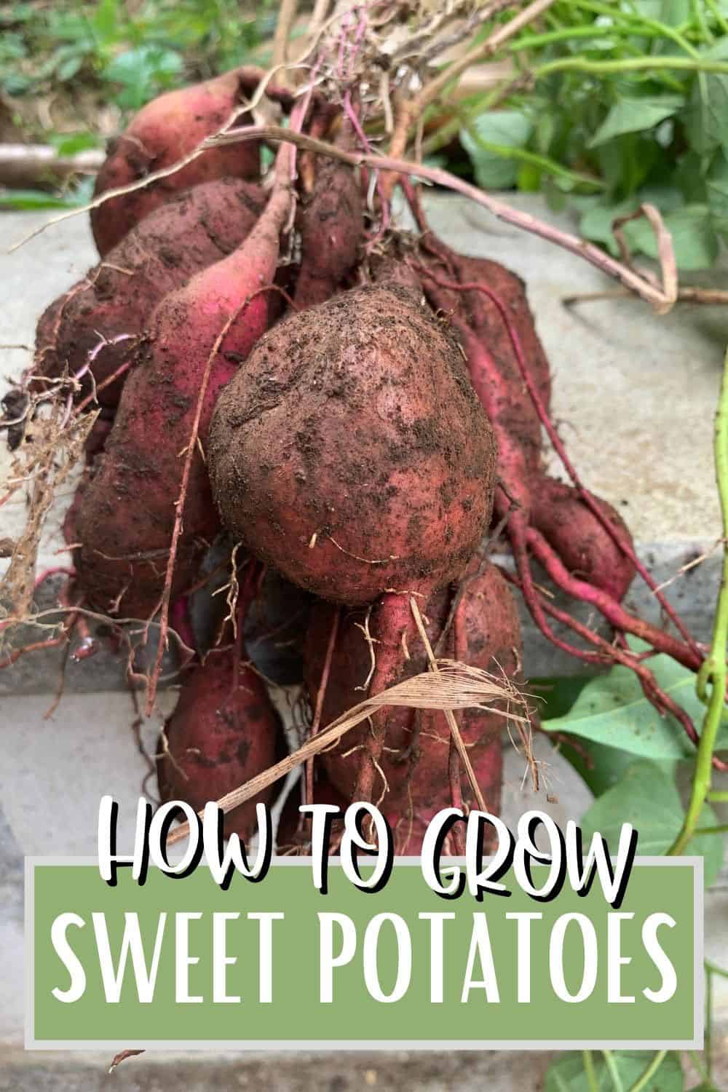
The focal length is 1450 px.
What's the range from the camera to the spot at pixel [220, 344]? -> I'd say 53.9 cm.
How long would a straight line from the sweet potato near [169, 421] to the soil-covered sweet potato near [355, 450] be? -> Best guess: 9.0 cm.
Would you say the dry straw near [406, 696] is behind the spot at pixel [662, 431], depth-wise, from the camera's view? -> no
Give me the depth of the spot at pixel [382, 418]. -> It's 48.1 cm away.
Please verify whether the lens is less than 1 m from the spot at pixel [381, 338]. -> yes
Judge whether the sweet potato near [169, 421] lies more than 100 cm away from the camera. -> no
